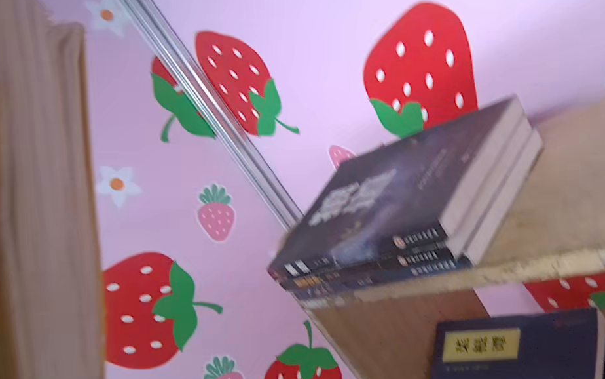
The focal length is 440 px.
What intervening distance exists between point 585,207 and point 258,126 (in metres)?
0.66

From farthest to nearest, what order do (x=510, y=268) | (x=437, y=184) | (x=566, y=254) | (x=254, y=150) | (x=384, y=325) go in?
(x=254, y=150)
(x=384, y=325)
(x=437, y=184)
(x=510, y=268)
(x=566, y=254)

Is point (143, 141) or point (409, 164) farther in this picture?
point (143, 141)

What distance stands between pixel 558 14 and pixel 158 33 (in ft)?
2.17

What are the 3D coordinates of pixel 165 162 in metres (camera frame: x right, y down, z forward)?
(-0.216, -0.037, 0.826)

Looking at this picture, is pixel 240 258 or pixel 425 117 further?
pixel 240 258

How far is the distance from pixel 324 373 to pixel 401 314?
45.0cm

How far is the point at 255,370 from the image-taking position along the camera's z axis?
809 mm

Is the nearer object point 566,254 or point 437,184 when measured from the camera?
point 566,254

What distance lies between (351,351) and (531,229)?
247 millimetres

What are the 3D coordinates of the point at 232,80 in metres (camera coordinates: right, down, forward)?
(-0.105, -0.167, 0.815)

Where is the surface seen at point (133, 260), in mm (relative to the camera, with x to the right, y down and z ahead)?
(-253, 110, 769)

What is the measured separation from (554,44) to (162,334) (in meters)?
0.68

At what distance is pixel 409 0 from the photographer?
1.648 ft

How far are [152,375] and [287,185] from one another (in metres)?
0.37

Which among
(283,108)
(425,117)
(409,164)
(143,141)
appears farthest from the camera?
(143,141)

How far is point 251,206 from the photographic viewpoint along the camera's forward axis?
2.870 feet

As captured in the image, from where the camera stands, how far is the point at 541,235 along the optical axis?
0.751 ft

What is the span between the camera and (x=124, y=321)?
2.436ft

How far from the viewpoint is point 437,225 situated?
24.3 cm

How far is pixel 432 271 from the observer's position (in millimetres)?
272

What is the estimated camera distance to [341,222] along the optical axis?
358mm

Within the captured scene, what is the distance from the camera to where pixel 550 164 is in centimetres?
29.1
